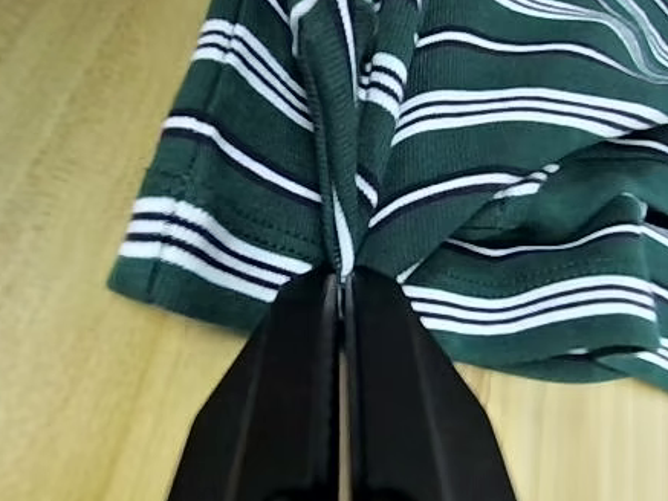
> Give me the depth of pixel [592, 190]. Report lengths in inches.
Roughly 5.4 in from the viewpoint.
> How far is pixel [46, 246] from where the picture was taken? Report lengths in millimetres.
Pixel [46, 246] sits about 104 mm away.
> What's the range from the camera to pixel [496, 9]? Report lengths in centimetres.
Depth: 14.6 cm.
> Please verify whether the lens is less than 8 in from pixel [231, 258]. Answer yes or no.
yes
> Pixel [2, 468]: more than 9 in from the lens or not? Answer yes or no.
no
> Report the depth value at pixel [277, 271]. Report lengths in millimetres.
106 mm or so.
